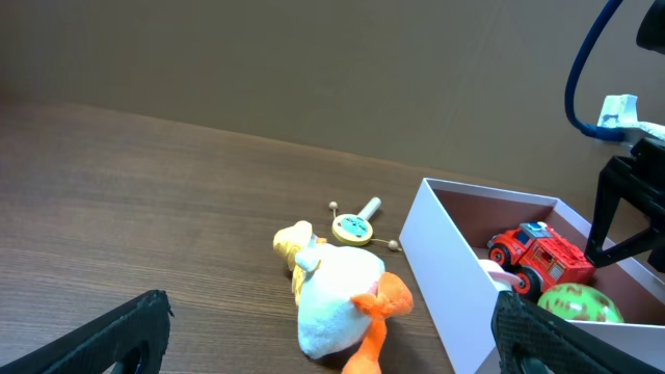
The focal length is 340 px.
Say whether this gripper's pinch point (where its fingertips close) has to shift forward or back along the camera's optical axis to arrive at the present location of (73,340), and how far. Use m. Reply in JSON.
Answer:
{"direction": "back", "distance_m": 0.031}

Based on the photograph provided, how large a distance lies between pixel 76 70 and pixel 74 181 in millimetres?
259

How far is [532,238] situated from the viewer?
0.379 metres

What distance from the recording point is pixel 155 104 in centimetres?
56.7

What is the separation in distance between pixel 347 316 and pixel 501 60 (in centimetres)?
51.0

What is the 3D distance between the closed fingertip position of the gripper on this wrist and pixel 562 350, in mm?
55

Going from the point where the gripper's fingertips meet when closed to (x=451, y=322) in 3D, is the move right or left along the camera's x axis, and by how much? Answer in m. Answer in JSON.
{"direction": "right", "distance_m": 0.104}

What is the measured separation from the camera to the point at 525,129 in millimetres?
620

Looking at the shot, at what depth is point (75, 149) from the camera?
1.449ft

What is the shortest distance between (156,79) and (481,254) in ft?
1.833

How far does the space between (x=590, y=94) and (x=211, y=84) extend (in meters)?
0.656

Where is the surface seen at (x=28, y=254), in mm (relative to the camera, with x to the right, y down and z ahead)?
(-263, 57, 288)

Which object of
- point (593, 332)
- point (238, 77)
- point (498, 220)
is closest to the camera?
point (593, 332)

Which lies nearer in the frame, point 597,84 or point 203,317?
point 203,317

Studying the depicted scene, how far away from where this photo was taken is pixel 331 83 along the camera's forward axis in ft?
1.846

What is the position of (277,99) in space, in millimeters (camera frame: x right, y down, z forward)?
(-95, -150, 573)

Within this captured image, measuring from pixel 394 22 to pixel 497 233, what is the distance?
34.5 cm

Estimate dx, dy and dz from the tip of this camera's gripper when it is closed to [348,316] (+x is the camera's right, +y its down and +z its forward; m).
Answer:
(0.012, 0.058, 0.143)

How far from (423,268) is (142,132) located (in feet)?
1.508

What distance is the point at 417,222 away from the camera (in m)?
0.384

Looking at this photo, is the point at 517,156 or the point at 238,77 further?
the point at 517,156

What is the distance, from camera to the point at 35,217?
32.4 cm

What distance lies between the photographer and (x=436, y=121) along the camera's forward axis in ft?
1.984

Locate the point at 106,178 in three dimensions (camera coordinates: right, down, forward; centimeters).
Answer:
(-27.3, -1.1, 40.2)

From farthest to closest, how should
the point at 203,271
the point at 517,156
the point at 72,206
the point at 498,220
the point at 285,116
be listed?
the point at 517,156 → the point at 285,116 → the point at 498,220 → the point at 72,206 → the point at 203,271

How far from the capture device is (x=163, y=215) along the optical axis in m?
0.369

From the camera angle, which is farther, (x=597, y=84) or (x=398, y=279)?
(x=597, y=84)
